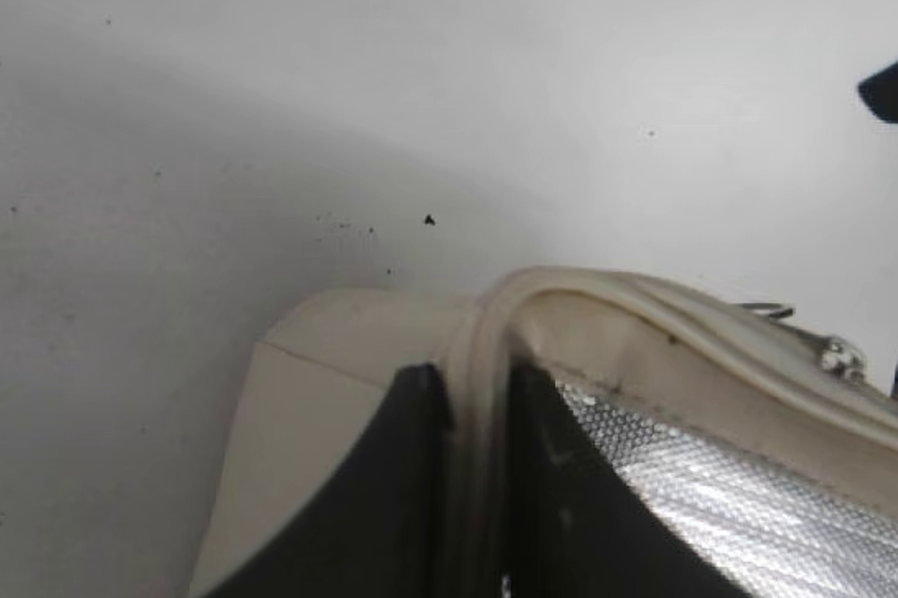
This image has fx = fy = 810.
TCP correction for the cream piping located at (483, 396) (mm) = 1 right, 14 up
